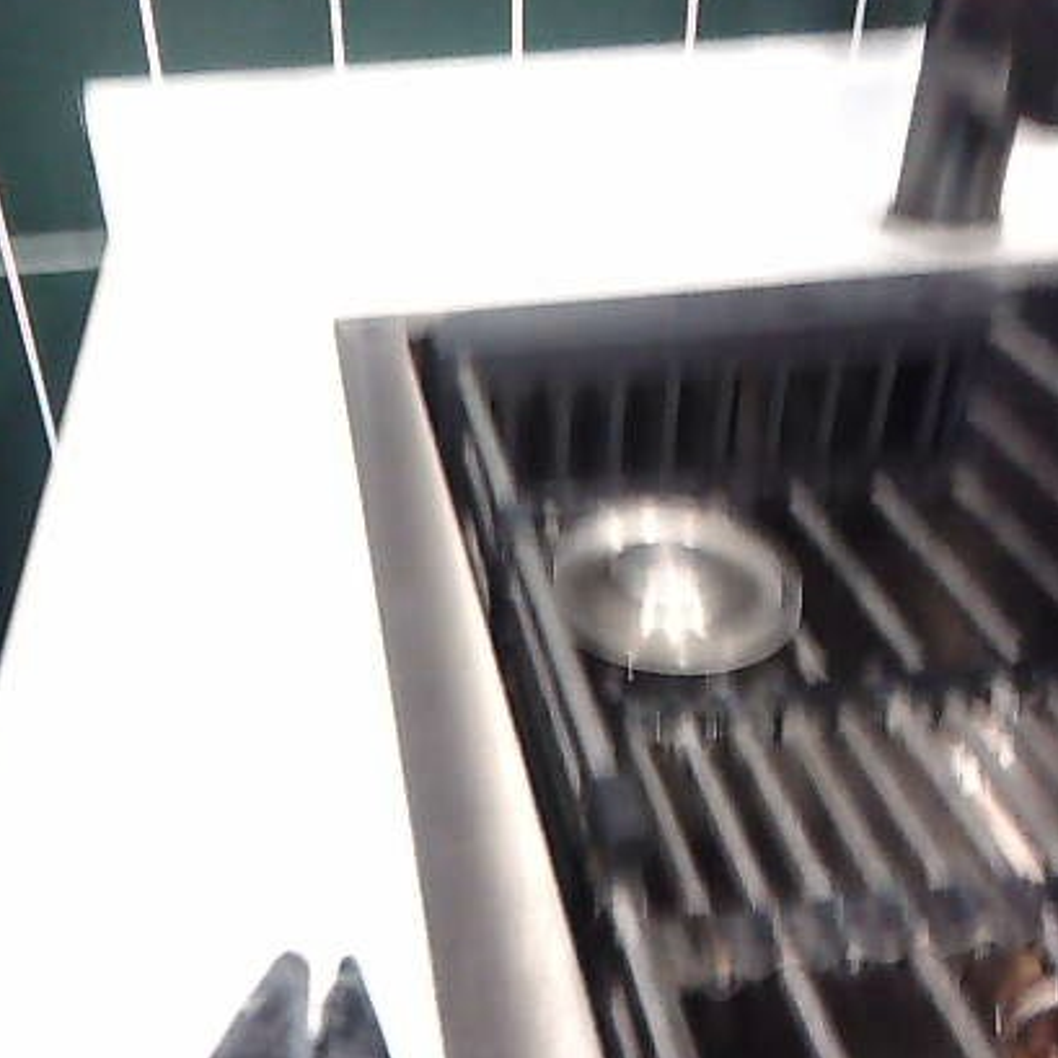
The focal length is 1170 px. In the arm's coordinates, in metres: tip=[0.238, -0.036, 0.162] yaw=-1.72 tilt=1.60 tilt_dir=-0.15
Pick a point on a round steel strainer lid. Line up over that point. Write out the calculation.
Round steel strainer lid: at (673, 588)
Going straight down, the gripper lands: below the picture
Error right in the picture ≈ 0.076 m
Error up in the picture ≈ 0.257 m
Picture right, in the arm's axes = (cos(yaw), sin(yaw)) = (cos(-1.72), sin(-1.72)) = (-0.149, -0.989)
Picture up, in the arm's axes = (-sin(yaw), cos(yaw)) = (0.989, -0.149)
Move = error right × picture right + error up × picture up = 0.076 × (-0.149, -0.989) + 0.257 × (0.989, -0.149) = (0.243, -0.113) m
Goal = tip + move = (0.238, -0.036) + (0.243, -0.113) = (0.481, -0.149) m
Length of the move = √(0.243² + (-0.113)²) = 0.268 m
Lined up already (within 0.02 m)? 0.268 ≥ 0.02, so no
